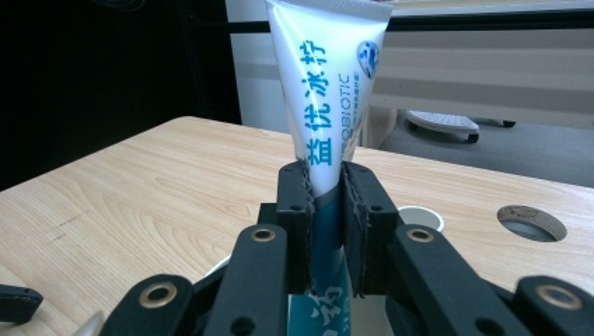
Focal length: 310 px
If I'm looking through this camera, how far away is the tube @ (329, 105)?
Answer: 95mm
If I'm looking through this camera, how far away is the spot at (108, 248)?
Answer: 272mm
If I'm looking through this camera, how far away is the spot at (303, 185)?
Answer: 90mm
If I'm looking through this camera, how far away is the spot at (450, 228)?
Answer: 265mm
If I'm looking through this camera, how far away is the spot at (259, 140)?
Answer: 459mm
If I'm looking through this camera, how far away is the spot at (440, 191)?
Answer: 315mm
